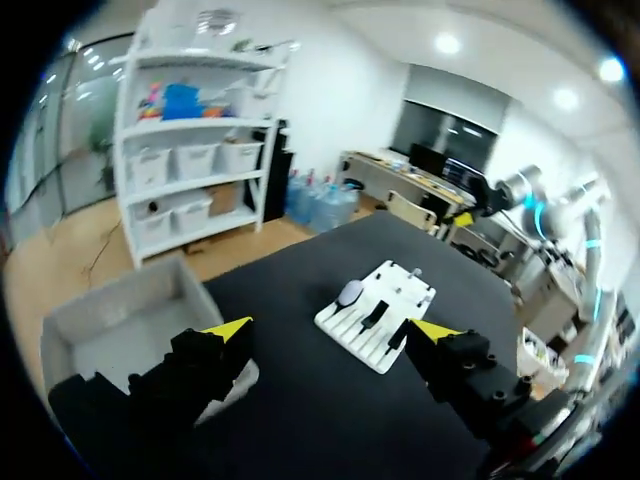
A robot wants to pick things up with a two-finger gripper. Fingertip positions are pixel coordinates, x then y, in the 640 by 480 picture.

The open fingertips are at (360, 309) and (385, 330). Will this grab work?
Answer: Yes

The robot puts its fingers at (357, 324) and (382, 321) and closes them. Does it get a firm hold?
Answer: No

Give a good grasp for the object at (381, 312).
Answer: [[361, 316], [379, 329]]

